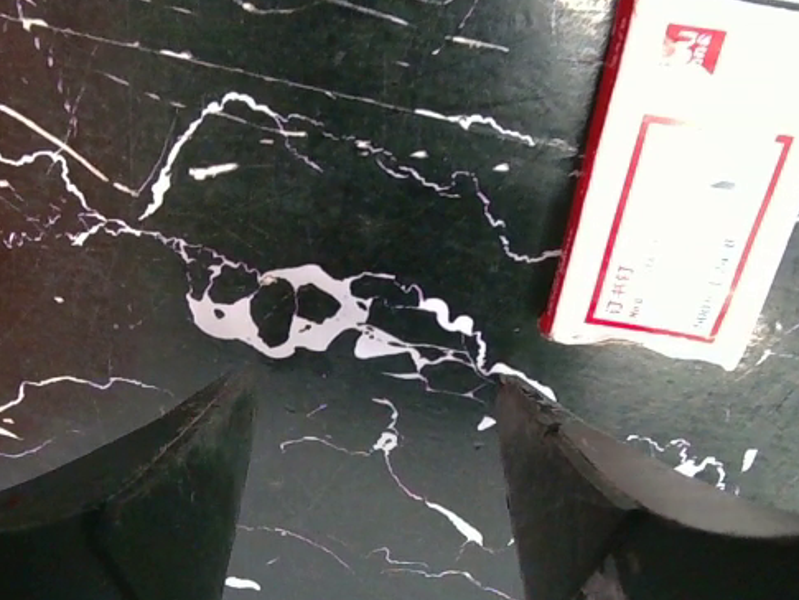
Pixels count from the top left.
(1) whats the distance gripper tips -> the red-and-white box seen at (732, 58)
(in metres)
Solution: 0.096
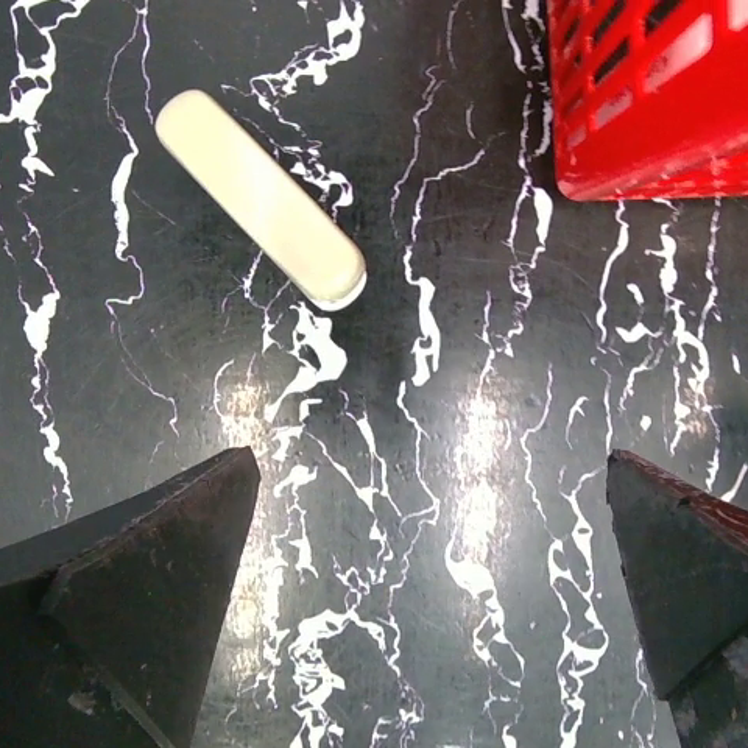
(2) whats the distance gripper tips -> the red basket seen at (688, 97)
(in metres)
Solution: 0.116
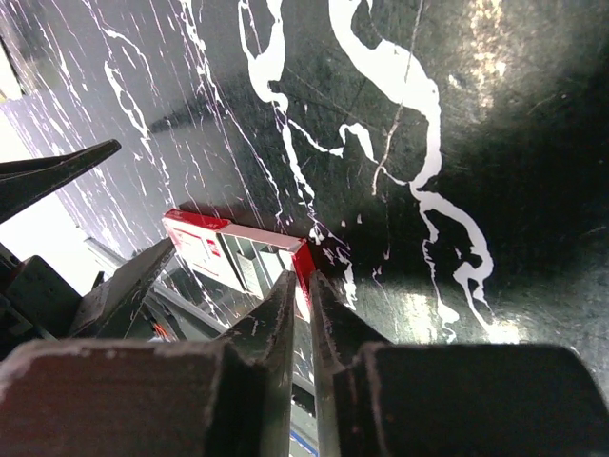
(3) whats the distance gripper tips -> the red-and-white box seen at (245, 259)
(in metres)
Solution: 0.040
